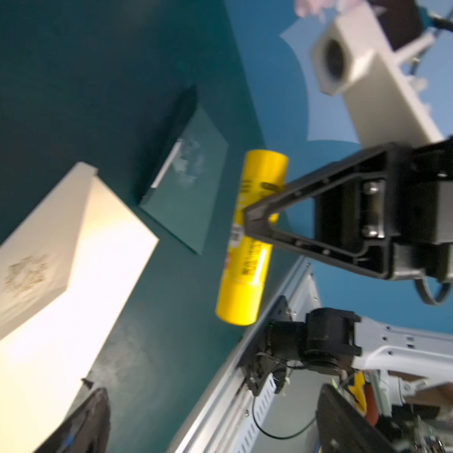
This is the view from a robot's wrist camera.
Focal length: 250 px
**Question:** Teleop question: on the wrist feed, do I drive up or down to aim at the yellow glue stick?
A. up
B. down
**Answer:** A

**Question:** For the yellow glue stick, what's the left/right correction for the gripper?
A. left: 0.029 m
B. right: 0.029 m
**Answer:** B

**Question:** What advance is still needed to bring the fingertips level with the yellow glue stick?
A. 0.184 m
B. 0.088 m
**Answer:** B

